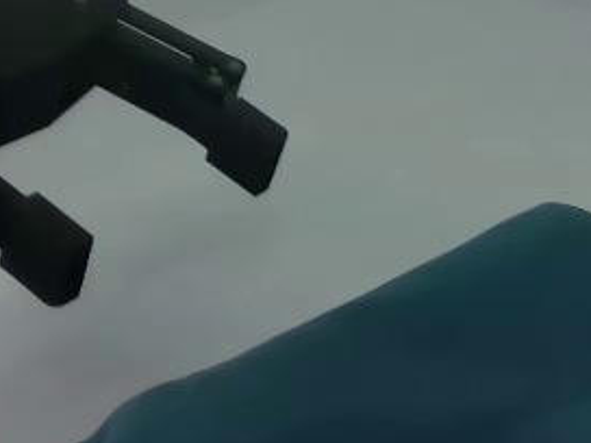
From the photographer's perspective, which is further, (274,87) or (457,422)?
(274,87)

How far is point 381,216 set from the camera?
1.731ft

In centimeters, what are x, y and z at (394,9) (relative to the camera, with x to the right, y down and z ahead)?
(5.3, -11.4, 70.4)

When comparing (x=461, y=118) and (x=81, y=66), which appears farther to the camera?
(x=461, y=118)

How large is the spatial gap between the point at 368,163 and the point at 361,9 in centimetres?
17.0

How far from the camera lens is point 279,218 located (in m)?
0.537

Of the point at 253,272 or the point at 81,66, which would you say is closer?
the point at 81,66

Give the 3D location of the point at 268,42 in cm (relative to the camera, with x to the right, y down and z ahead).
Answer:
(-1.4, -9.5, 69.0)

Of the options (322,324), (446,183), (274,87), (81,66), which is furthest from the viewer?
(274,87)

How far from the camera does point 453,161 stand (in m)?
0.557

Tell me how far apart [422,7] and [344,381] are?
0.319 m

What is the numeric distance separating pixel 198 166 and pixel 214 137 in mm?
193

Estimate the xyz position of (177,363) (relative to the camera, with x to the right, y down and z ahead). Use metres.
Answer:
(-0.041, 0.050, 0.465)

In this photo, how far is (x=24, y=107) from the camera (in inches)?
14.13

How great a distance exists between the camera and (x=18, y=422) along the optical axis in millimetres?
450

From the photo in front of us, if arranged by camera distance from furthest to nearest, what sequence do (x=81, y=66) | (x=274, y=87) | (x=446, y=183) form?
(x=274, y=87) > (x=446, y=183) > (x=81, y=66)

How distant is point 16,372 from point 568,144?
0.802 feet

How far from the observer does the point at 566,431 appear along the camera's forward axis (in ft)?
1.329

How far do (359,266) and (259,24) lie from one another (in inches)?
9.82

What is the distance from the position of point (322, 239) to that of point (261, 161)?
5.01 inches

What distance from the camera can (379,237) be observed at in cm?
51.4

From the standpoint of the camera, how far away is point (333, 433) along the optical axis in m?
0.412

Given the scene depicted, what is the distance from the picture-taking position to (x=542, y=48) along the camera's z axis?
64.1 centimetres
